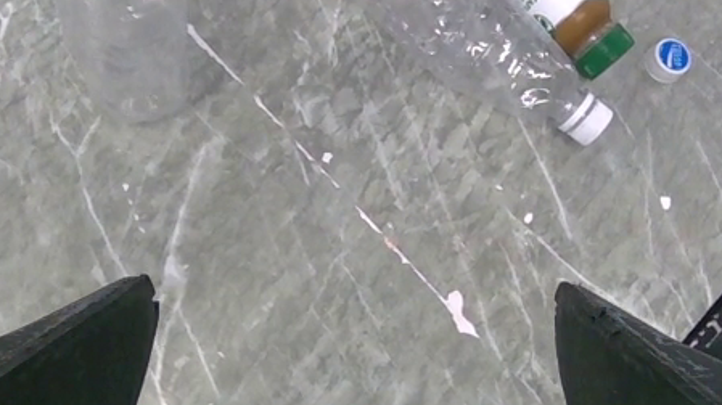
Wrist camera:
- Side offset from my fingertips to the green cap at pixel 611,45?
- 162 millimetres to the right, roughly.
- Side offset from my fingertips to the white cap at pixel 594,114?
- 144 millimetres to the right, roughly.
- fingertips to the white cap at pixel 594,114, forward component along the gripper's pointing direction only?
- 260 millimetres ahead.
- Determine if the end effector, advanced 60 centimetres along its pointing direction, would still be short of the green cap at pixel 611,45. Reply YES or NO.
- NO
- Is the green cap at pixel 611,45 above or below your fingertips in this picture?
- In the picture, the green cap at pixel 611,45 is above the fingertips.
